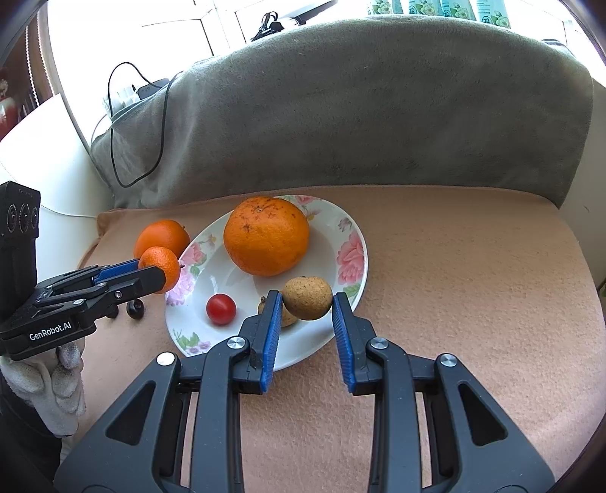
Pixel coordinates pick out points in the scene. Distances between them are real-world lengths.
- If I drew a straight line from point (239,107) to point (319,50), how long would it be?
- 9.6 cm
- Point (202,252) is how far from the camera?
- 22.5 cm
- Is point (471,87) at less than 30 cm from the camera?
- yes
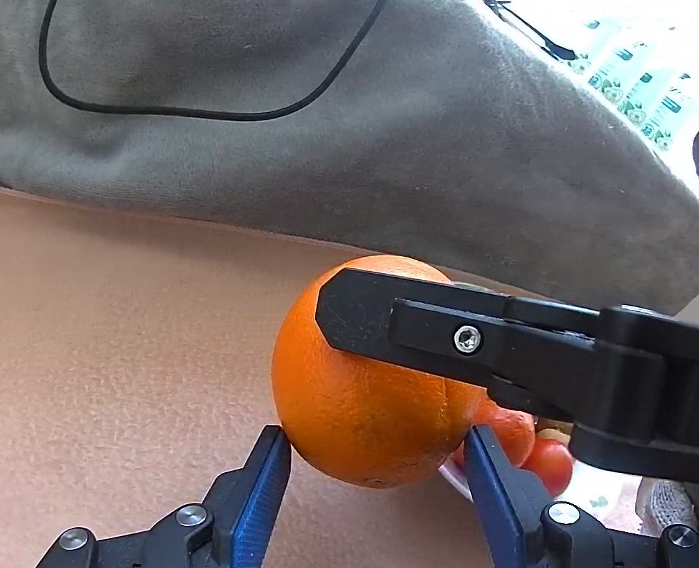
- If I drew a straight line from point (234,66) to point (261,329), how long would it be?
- 14.0 cm
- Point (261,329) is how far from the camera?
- 22.0 cm
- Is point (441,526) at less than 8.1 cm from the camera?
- no
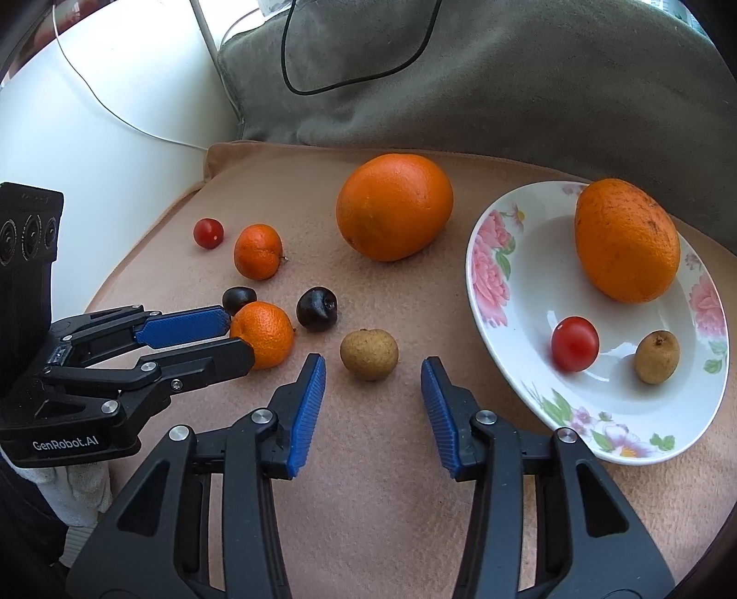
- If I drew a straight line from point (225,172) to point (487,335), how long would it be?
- 41.2 cm
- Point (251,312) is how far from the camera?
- 13.9 cm
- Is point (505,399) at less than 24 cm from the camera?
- yes
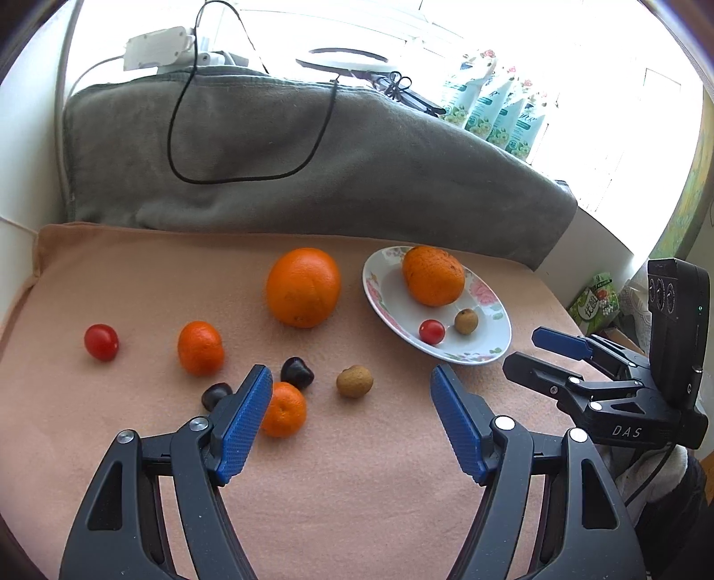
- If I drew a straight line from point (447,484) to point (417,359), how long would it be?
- 12.1 cm
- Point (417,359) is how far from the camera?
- 24.9 cm
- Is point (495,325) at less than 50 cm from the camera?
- yes
